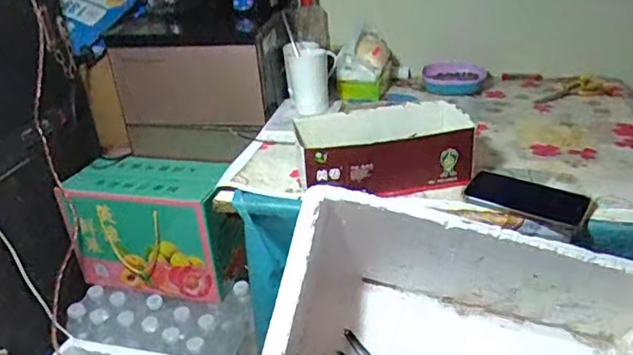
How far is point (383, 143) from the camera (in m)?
0.821
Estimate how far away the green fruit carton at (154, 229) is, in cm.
114.0
